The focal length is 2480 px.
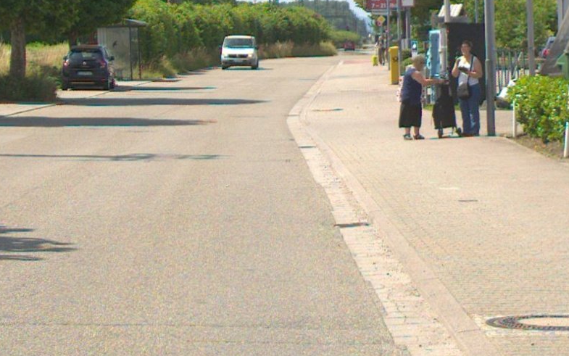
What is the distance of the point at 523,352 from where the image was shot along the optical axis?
483 inches

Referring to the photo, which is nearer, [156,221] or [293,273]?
[293,273]

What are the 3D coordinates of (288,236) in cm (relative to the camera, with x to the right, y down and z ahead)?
(3, 47, 2041)

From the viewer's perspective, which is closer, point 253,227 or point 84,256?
point 84,256

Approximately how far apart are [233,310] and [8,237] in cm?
572

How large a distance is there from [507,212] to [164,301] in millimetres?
8206

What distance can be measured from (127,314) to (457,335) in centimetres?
211

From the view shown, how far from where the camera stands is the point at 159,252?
18.7m

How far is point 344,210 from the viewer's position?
23717 mm

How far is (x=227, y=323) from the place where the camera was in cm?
1407

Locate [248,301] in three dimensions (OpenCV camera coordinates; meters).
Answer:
(-0.22, 0.75, 15.20)

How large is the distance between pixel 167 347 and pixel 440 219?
9240 mm

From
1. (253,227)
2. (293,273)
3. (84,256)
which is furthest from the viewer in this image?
(253,227)

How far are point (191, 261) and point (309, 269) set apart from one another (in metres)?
1.02

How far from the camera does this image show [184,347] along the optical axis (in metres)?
12.9

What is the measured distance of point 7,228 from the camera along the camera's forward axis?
2093 centimetres

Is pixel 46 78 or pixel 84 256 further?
pixel 46 78

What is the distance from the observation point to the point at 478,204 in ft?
78.9

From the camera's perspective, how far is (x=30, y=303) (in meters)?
15.0

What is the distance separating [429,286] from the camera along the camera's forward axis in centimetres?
1623

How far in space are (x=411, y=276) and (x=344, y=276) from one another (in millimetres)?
458

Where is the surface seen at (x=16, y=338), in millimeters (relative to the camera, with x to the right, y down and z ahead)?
(-1428, 846, 13255)

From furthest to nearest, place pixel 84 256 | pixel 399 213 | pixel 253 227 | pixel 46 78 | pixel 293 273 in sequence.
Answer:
1. pixel 46 78
2. pixel 399 213
3. pixel 253 227
4. pixel 84 256
5. pixel 293 273
